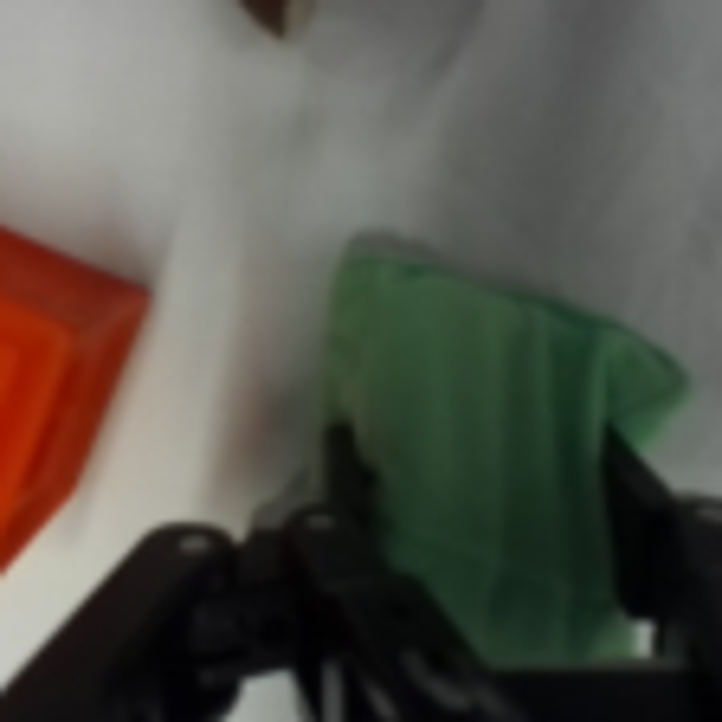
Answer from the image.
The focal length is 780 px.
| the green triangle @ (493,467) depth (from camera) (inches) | 5.5 |
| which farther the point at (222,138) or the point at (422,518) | point at (222,138) |
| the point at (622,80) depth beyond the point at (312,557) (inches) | 2.2 |
